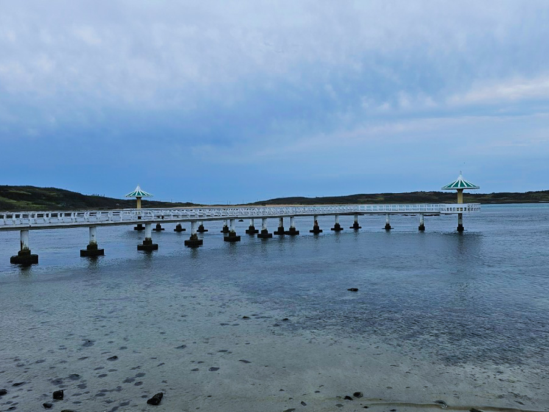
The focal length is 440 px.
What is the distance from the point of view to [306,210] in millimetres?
59871

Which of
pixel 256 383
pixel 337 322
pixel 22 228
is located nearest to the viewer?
pixel 256 383

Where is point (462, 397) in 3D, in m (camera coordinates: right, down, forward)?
(3.68, 3.74, 8.32)

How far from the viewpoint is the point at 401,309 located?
15853 mm

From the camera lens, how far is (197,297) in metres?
18.8

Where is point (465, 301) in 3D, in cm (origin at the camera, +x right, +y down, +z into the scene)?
(765, 384, 1699)

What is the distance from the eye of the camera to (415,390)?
28.7ft

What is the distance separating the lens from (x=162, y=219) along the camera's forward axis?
136 feet

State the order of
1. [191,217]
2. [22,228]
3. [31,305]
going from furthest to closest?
[191,217]
[22,228]
[31,305]

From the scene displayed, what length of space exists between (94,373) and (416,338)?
840cm

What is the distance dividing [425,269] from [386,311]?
12.0 meters

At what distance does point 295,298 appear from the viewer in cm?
1842

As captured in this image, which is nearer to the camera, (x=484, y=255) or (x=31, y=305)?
(x=31, y=305)

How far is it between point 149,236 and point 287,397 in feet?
110

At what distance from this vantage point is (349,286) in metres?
21.0

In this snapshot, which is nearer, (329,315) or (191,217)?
(329,315)

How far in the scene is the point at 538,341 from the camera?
11.8m

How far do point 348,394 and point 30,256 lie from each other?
29306 millimetres

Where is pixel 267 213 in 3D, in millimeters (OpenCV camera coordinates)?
(-758, 951, 53723)

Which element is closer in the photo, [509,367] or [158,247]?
[509,367]

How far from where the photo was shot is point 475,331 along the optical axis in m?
12.9

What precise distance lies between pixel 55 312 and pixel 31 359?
563 centimetres

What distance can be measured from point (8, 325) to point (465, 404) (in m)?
13.9
